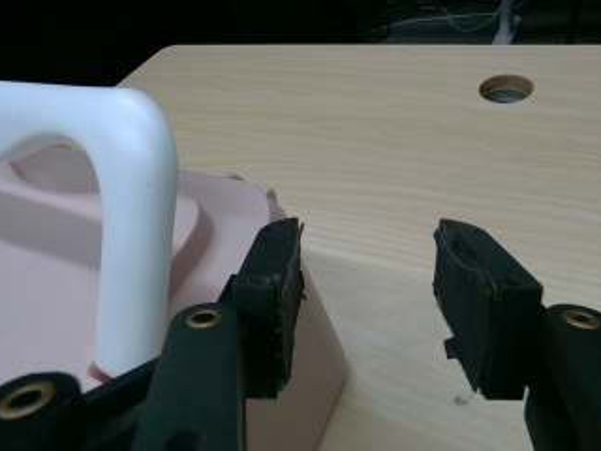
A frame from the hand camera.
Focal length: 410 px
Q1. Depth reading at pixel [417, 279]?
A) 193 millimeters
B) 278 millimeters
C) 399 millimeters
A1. B)

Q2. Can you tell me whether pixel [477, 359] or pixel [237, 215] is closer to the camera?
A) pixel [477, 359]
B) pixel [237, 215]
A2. A)

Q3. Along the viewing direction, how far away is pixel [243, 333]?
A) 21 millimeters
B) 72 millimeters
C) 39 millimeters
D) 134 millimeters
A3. B)

